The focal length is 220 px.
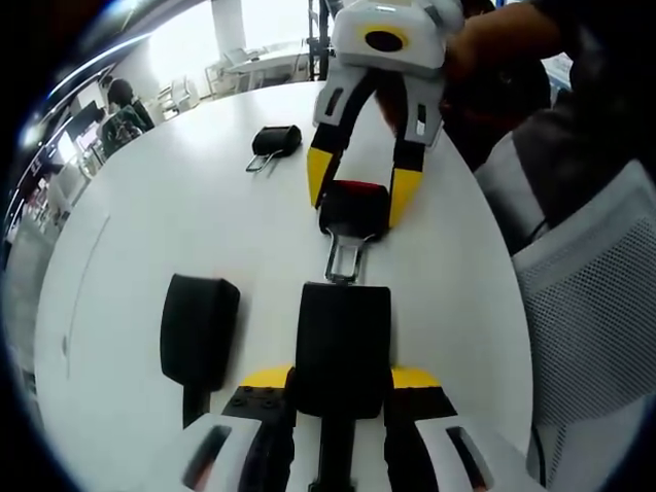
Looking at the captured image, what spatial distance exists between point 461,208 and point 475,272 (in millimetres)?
69

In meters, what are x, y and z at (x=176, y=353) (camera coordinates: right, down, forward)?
(-0.095, 0.064, 0.099)

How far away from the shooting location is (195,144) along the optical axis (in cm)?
29.1

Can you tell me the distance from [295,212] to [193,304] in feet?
0.363

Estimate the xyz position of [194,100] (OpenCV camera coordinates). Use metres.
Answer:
(-1.821, -2.008, 2.047)

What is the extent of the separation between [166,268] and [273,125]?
24.8cm

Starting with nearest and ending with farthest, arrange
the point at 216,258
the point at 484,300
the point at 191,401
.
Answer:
the point at 191,401, the point at 484,300, the point at 216,258

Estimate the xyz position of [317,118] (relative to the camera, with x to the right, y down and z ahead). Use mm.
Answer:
(-9, -103, 155)

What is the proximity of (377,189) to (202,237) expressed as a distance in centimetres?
15.8

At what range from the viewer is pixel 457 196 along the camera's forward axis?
190 millimetres

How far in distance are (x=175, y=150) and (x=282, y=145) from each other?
242 mm

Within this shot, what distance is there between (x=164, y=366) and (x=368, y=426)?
13.6cm

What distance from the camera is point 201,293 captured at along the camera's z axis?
11.5cm

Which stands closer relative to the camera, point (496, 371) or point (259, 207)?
point (496, 371)

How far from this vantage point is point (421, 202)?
0.609ft

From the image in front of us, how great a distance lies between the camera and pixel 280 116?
30.5 cm

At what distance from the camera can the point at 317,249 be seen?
16.3cm

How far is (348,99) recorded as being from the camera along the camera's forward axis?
0.144m

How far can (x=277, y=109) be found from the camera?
12.89 inches

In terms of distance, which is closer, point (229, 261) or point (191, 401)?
point (191, 401)

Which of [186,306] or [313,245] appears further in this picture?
[313,245]

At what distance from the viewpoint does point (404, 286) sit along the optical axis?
0.470ft

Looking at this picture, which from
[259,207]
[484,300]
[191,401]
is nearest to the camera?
[191,401]
